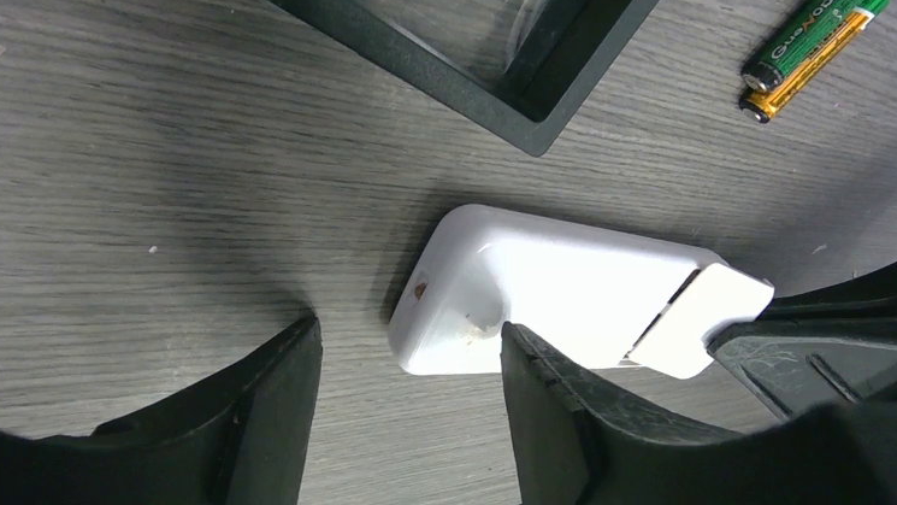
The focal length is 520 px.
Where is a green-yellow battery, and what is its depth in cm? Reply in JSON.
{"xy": [802, 43], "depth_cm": 14.4}
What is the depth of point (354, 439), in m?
0.195
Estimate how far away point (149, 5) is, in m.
0.087
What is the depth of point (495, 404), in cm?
22.1
